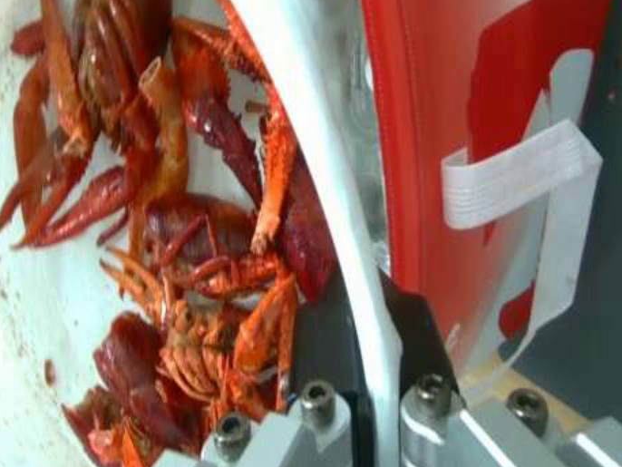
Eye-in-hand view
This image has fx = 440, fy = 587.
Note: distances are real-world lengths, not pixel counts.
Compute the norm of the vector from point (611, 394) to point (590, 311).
approximately 2.5 inches
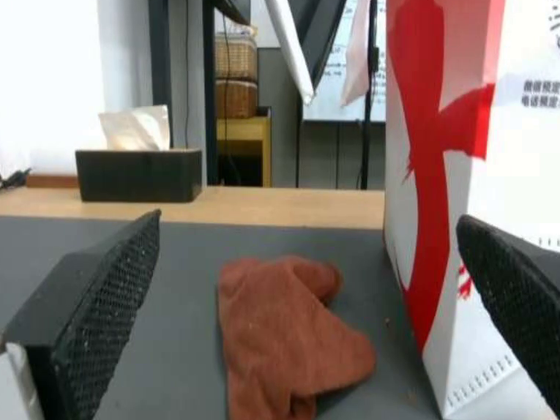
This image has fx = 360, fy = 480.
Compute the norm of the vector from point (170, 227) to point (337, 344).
approximately 15.7 inches
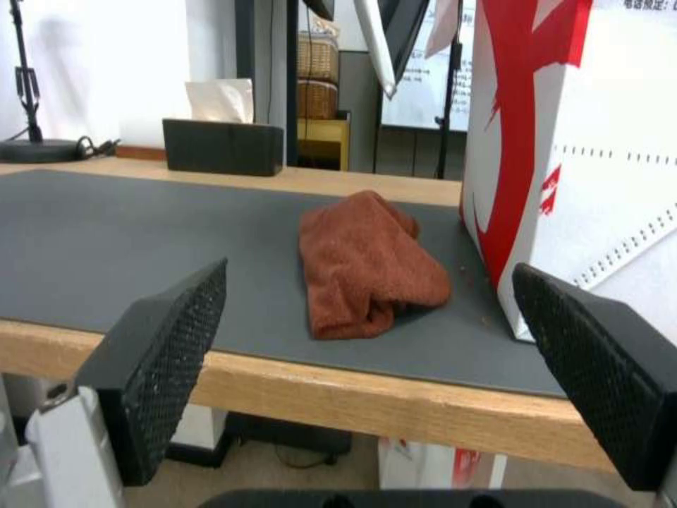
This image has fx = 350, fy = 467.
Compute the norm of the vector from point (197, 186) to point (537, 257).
approximately 21.2 inches
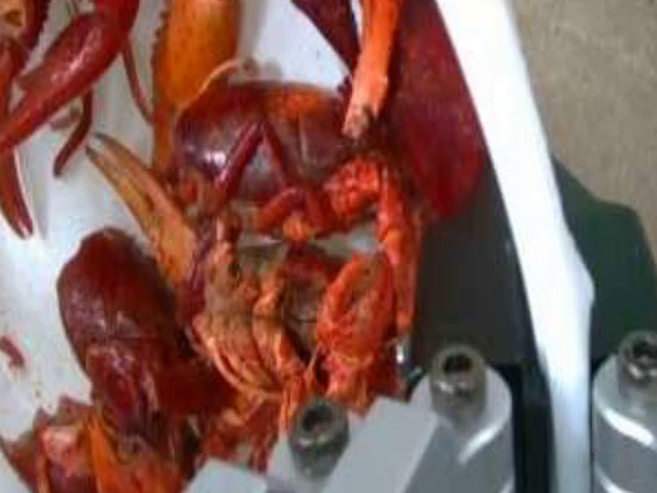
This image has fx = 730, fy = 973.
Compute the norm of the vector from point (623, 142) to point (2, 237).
approximately 23.5 inches
